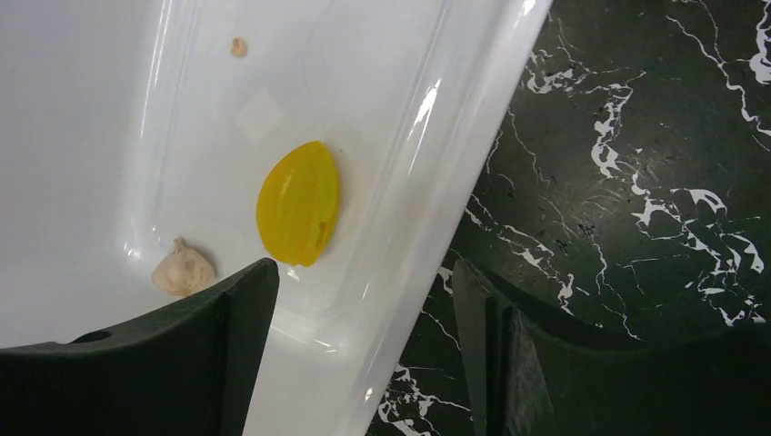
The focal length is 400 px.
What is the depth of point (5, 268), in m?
0.248
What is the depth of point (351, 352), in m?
0.358
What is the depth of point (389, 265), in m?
0.335
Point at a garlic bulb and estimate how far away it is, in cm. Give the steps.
Location: (183, 274)
Opposite edges: (166, 291), (199, 253)
Size in pixels = sqrt((199 - 166)^2 + (291 - 253)^2) = 50 px
Physical size ≈ 4.2 cm
Distance from the camera = focal length * physical size / size in pixels = 400 * 4.2 / 50 = 33.6 cm
